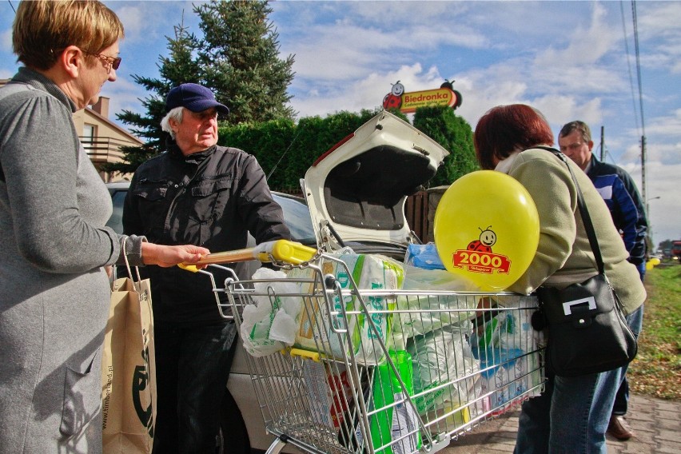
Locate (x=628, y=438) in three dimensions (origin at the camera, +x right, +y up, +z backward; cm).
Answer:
(220, -162, -391)

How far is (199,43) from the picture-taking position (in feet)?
57.1

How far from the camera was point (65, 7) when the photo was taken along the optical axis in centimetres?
160

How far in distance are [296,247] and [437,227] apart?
0.79 metres

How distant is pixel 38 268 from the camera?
4.83ft

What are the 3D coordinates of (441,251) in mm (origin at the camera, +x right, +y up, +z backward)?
(411, -99, -2076)

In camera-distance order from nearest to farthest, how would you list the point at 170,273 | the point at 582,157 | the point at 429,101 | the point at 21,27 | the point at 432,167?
1. the point at 21,27
2. the point at 170,273
3. the point at 432,167
4. the point at 582,157
5. the point at 429,101

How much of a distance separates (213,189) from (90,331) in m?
1.06

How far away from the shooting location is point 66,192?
1.46 metres

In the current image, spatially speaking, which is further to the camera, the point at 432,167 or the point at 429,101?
the point at 429,101

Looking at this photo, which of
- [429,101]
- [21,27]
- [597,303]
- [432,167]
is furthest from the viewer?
[429,101]

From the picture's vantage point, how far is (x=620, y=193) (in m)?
4.22

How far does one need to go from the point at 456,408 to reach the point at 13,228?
1.54 m

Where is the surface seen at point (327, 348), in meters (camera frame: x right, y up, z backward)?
(-0.04, -0.41, -1.71)

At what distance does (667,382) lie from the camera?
5.30 m

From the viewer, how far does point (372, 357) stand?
5.32 feet

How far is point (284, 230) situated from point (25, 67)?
124cm

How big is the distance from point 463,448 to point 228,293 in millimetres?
2617

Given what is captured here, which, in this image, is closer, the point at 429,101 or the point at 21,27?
the point at 21,27

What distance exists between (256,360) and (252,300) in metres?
0.29

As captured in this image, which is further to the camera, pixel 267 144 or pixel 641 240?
pixel 267 144

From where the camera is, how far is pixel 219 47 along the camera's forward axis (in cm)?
1778

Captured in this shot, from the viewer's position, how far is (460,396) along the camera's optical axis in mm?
1868
